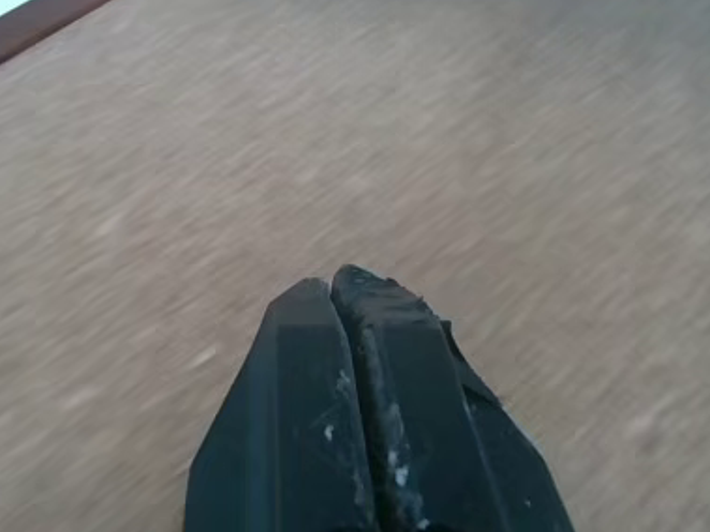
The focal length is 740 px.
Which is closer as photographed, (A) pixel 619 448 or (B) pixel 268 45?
(A) pixel 619 448

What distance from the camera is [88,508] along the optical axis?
115 mm

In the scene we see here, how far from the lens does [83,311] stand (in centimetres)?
14.1

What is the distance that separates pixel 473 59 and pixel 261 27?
0.205 ft

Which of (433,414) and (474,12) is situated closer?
(433,414)

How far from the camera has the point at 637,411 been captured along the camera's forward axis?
0.444ft

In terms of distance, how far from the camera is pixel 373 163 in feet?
0.580

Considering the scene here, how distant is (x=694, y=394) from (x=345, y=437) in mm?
96

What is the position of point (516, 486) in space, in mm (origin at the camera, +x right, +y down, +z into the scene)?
(13, 18, 64)

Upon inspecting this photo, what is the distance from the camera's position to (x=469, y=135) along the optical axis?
7.34 inches

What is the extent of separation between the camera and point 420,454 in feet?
0.205

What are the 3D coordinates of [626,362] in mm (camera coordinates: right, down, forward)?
(49, 17, 142)

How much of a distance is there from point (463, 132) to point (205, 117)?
65mm

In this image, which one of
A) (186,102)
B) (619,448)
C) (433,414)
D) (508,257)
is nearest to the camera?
(433,414)

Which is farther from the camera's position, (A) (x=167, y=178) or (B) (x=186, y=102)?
(B) (x=186, y=102)

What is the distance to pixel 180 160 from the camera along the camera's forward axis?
174mm

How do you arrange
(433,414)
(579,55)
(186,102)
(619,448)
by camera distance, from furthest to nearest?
(579,55) → (186,102) → (619,448) → (433,414)

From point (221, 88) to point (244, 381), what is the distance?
138 millimetres

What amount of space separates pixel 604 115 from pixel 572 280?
0.061 metres

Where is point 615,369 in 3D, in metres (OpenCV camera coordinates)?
(0.047, 0.019, 0.141)

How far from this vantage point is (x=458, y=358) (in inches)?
3.17

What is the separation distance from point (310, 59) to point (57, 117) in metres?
0.071

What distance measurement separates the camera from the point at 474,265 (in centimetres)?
15.7
